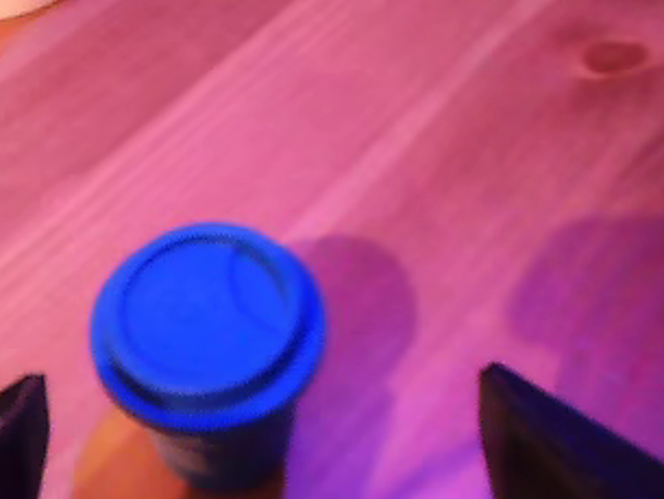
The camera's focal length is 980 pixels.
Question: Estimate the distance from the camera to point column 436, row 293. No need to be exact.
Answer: 201 mm.

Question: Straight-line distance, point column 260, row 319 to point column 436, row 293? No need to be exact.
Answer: 62 mm.

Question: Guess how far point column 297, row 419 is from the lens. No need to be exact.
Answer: 184 mm.

